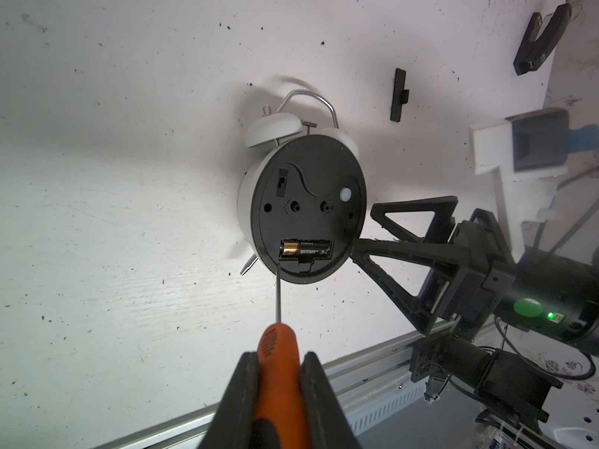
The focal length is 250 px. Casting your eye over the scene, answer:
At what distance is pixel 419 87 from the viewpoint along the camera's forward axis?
1.112ft

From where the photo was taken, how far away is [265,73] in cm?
22.1

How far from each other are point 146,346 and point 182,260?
7.3cm

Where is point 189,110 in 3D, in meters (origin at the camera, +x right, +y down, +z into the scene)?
(-0.087, -0.084, 0.192)

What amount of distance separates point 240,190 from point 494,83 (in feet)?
1.582

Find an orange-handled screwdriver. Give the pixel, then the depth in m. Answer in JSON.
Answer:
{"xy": [277, 373], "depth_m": 0.073}

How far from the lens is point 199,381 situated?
0.777ft

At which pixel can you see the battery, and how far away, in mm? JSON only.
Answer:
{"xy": [306, 249], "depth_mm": 216}

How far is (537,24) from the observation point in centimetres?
47.5

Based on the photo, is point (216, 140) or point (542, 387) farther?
point (542, 387)

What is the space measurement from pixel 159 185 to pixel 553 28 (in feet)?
2.148

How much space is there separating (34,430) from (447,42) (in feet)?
1.883

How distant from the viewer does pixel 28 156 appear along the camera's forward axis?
0.145 metres

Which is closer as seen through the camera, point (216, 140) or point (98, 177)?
point (98, 177)

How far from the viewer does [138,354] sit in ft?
0.663

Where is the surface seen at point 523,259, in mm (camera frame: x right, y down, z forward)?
(177, 26, 214)

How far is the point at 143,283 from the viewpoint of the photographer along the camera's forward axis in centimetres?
19.5

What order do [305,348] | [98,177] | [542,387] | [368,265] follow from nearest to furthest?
[98,177], [368,265], [305,348], [542,387]

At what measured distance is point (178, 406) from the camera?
22.9 centimetres
